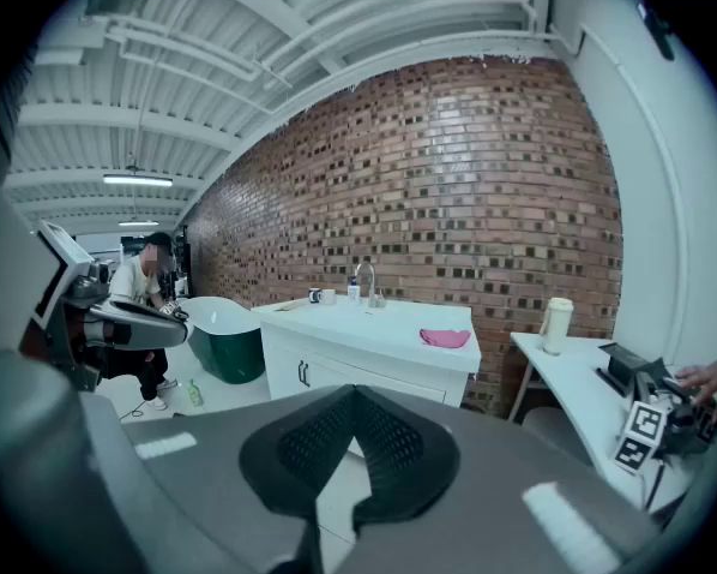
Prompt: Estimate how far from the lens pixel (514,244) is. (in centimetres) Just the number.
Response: 69.9

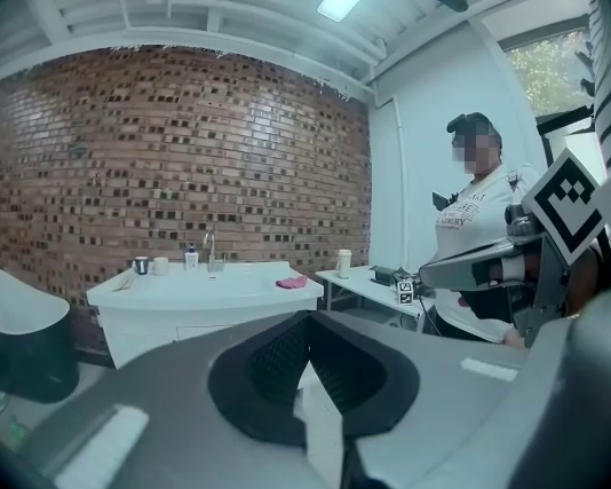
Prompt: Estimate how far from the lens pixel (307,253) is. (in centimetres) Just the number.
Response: 135.4

